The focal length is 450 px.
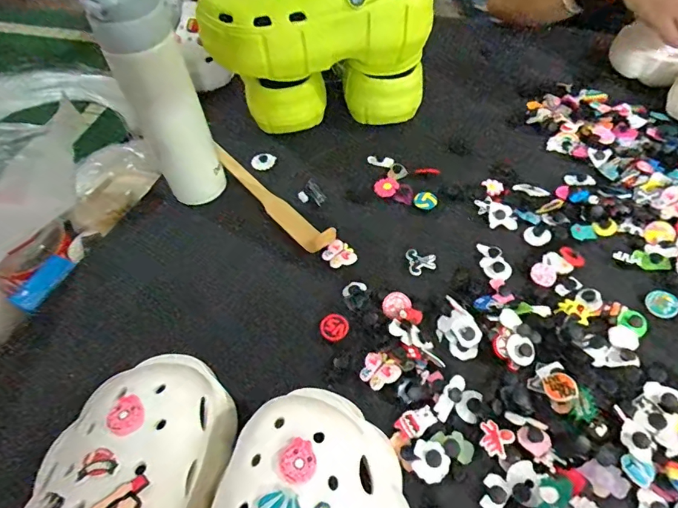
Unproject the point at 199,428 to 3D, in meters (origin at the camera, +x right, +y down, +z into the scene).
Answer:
(-0.094, 0.118, 0.302)

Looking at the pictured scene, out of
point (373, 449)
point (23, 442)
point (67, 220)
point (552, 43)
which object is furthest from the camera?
point (552, 43)

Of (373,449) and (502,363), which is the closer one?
(373,449)

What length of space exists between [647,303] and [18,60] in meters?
0.854

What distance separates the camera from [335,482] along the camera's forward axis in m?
0.265

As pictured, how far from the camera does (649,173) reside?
1.580ft

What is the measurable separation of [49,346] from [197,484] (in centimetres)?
24.4

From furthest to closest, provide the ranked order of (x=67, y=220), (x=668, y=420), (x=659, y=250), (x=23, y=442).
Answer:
(x=67, y=220)
(x=659, y=250)
(x=23, y=442)
(x=668, y=420)

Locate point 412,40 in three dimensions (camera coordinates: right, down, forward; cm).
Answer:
(8.2, -24.0, 50.1)

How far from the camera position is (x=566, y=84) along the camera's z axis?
601 millimetres

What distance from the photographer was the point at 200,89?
2.547 feet

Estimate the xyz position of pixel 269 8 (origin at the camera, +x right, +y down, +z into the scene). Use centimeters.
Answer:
(-7.1, -24.8, 45.1)

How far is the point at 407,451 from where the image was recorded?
0.339m

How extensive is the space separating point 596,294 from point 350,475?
0.913ft

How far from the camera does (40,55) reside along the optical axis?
688 millimetres

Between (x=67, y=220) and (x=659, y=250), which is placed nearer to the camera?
(x=659, y=250)

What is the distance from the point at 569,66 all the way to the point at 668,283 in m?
0.340

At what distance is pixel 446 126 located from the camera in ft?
1.900

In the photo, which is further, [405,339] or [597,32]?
[597,32]

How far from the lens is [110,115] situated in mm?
745

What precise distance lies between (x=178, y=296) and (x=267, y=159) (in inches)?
7.71

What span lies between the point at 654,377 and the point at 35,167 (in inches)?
27.76

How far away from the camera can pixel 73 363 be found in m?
0.422
